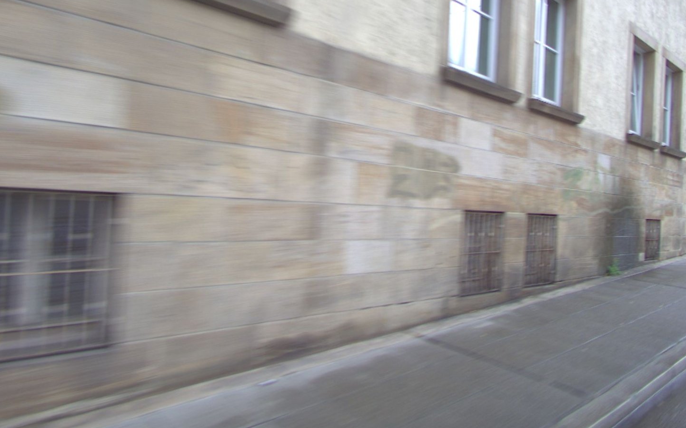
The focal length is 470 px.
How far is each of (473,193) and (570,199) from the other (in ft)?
7.99

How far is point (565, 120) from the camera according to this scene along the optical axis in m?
6.85

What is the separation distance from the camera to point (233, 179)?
3.46 metres

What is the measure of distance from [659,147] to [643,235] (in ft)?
6.10

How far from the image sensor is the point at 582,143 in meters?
7.20

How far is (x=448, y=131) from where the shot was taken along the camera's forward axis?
508 centimetres

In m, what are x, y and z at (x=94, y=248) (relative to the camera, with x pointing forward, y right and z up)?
(3.02, -1.61, -0.21)

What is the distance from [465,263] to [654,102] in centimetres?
589

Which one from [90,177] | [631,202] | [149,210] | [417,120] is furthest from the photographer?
[631,202]

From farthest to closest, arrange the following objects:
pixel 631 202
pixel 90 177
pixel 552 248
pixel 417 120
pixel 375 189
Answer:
pixel 631 202 > pixel 552 248 > pixel 417 120 > pixel 375 189 > pixel 90 177

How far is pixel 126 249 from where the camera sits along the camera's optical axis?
9.81 ft

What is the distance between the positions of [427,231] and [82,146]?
327cm

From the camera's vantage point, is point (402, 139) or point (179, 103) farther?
point (402, 139)

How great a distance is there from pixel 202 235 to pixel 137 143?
75 centimetres

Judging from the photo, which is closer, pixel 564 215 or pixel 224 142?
pixel 224 142

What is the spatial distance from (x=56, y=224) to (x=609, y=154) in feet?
26.0

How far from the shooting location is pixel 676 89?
10.5 meters

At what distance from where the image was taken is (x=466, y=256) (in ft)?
20.6

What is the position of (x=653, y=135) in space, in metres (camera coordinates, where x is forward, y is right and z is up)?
(9.30, 6.02, 1.48)

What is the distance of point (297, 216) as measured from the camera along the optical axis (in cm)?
386

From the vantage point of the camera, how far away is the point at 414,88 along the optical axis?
4726 millimetres

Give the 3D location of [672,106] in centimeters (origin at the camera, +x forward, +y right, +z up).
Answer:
(1057, 727, 228)
